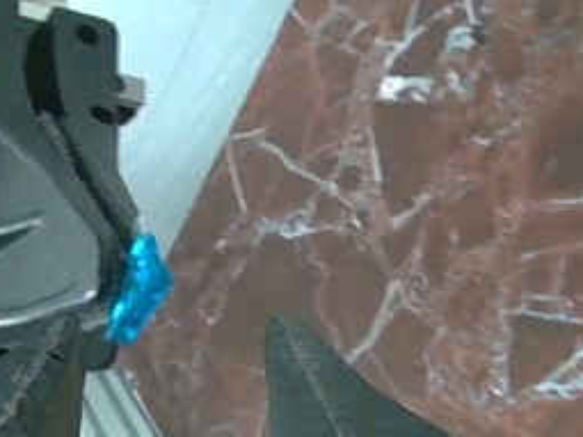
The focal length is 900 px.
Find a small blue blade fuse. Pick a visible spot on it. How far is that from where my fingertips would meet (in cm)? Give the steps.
Where the fingertips would meet: at (145, 333), depth: about 14.9 cm
Small blue blade fuse: at (145, 284), depth: about 16.2 cm
Ahead = object depth - fingertip depth = 16.2 - 14.9 = 1.3 cm
Right of the fingertips: about -0.1 cm
Down from the fingertips: about -0.7 cm
Distance = sqrt(ahead^2 + right^2 + down^2) = sqrt(1.3^2 + (-0.1)^2 + (-0.7)^2) = 1.5 cm
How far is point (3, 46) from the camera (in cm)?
23.3
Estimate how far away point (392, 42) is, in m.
0.58
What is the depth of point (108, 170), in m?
0.20
